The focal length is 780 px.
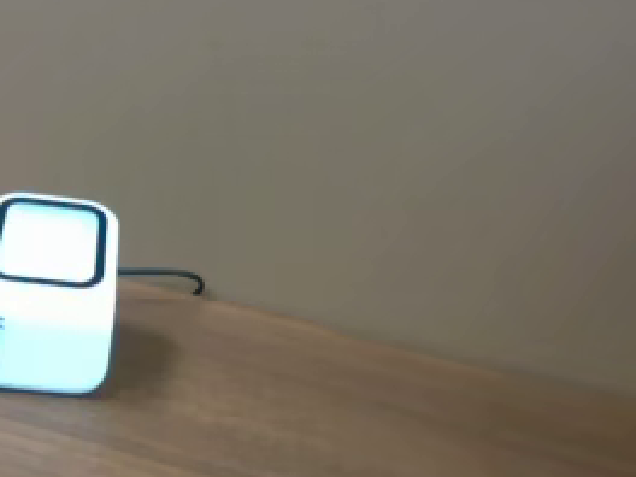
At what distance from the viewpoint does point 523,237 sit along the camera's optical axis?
0.61 m

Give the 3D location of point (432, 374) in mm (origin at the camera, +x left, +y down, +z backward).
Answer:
(-82, 102, -592)

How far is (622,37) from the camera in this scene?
1.839 ft

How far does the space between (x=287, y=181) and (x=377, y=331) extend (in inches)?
5.56

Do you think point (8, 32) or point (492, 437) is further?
point (8, 32)

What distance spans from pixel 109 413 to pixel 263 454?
9.5 centimetres

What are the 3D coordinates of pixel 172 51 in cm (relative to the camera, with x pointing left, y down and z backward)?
(10.9, -13.7, -58.2)

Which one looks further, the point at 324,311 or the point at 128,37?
the point at 324,311

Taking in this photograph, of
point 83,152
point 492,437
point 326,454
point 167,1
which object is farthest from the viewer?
point 83,152

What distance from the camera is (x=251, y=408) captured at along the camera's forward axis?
1.609 feet

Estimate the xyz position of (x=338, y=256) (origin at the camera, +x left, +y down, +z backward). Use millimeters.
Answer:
(-13, 15, -623)

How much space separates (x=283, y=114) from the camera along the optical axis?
1.938 ft

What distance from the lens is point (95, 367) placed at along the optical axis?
454mm

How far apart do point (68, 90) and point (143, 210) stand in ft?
0.36

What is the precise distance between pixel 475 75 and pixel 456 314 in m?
0.18

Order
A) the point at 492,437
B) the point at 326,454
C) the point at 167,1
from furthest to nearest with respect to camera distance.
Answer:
the point at 167,1 > the point at 492,437 > the point at 326,454

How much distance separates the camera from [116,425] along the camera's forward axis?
1.438 feet

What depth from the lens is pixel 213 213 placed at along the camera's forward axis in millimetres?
619

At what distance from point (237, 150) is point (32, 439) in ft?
0.92

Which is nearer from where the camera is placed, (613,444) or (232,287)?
(613,444)

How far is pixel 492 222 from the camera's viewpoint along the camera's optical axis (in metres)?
0.61

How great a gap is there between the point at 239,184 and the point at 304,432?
21.5 cm

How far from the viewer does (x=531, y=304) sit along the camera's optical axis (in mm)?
624
